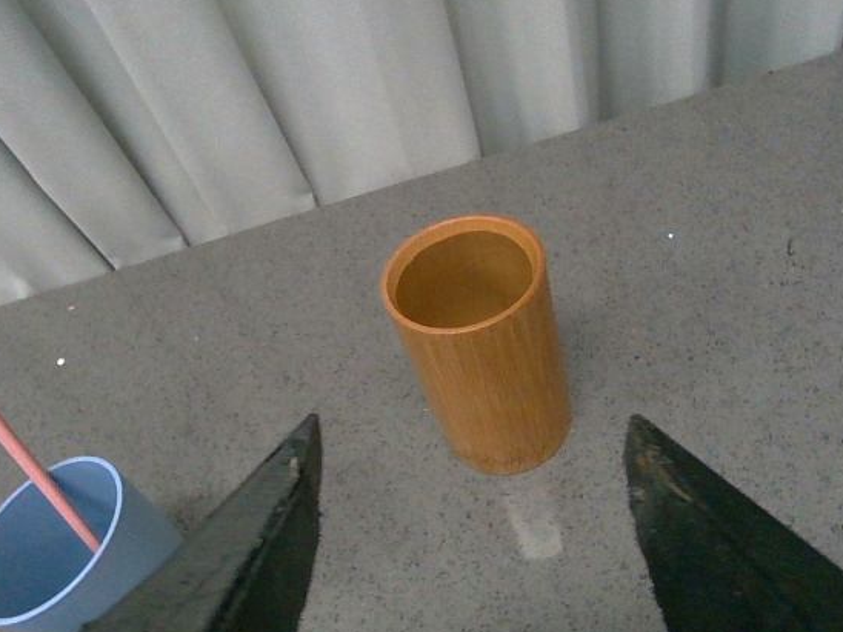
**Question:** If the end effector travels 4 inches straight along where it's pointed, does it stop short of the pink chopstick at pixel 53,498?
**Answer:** Yes

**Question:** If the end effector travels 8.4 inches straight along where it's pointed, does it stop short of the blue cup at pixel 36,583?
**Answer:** No

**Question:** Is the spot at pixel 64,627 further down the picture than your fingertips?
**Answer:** Yes.

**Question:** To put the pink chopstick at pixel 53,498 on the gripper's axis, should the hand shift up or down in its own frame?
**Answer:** It's down.

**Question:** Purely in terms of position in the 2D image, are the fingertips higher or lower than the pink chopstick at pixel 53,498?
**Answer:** In the 2D image, the fingertips appear higher than the pink chopstick at pixel 53,498.

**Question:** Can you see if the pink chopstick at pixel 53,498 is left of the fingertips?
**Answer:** Yes

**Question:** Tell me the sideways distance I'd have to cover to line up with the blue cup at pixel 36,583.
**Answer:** Maybe 7.8 inches left.

